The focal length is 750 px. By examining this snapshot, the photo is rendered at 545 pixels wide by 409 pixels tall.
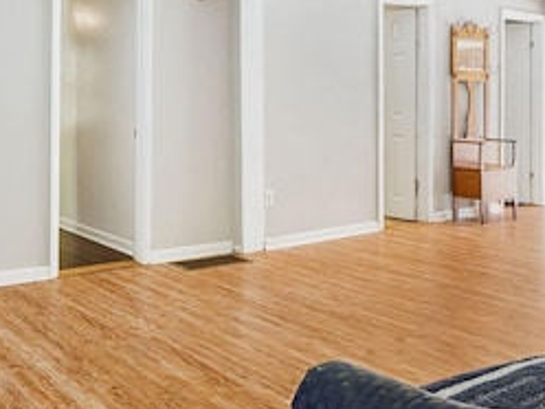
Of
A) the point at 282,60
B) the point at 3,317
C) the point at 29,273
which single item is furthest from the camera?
the point at 282,60

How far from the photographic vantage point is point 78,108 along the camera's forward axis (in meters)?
6.33

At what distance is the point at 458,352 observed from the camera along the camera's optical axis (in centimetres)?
358

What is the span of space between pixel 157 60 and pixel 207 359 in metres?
2.58

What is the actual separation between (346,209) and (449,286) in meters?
1.78

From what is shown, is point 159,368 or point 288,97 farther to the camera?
point 288,97

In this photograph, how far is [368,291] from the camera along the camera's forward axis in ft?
15.5

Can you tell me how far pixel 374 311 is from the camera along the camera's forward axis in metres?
4.29

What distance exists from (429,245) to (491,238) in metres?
0.64

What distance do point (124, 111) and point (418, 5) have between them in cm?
306

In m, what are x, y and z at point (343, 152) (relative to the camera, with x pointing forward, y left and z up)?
(6.43, -0.60, 0.45)

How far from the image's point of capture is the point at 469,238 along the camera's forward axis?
6.48 m

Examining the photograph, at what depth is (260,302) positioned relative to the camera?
444 centimetres

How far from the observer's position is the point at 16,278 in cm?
476

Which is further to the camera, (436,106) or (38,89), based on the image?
(436,106)

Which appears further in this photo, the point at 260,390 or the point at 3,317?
the point at 3,317

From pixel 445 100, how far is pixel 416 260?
7.52 feet

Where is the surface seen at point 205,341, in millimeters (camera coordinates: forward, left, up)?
(3686, 332, -659)

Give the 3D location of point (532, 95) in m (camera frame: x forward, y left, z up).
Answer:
(8.24, -2.78, 1.18)

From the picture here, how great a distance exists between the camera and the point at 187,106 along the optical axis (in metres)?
5.47

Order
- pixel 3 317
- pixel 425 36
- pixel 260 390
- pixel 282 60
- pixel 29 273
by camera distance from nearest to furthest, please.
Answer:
pixel 260 390
pixel 3 317
pixel 29 273
pixel 282 60
pixel 425 36

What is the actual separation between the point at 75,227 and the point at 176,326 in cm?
286

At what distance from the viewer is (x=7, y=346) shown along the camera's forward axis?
3562mm
